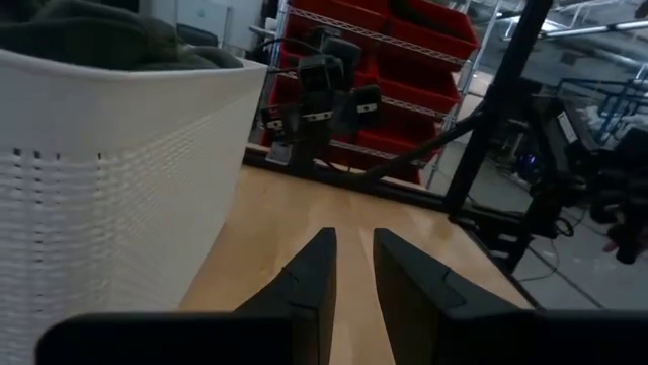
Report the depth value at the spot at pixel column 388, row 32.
2.03m
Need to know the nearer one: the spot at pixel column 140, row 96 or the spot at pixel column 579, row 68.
The spot at pixel column 140, row 96
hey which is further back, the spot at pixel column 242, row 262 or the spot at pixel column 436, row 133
The spot at pixel column 436, row 133
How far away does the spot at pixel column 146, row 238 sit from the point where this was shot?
0.15m
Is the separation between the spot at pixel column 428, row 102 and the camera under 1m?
No
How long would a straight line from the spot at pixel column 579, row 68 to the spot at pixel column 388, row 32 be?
4.29m
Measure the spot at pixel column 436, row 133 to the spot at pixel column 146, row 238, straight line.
2.36m
